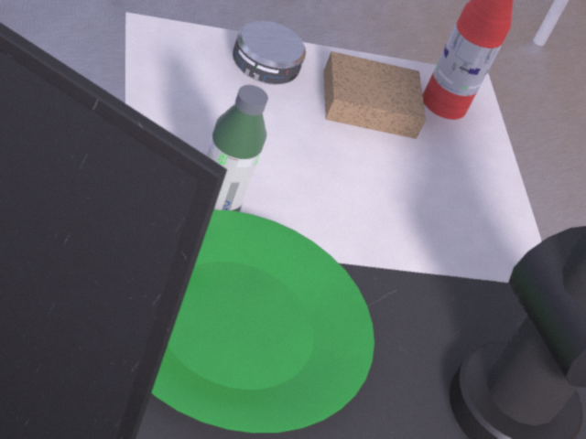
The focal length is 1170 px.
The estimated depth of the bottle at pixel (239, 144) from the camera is 1.14 m.
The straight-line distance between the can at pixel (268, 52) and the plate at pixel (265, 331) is 0.40 m.
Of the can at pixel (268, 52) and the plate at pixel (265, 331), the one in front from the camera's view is the plate.
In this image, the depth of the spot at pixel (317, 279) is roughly 1.18 m.
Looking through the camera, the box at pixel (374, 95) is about 1.38 m away.
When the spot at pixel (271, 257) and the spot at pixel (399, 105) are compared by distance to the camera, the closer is the spot at pixel (271, 257).
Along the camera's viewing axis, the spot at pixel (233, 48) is 1.40 m out.
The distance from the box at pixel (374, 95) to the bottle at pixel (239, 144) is 0.29 m.
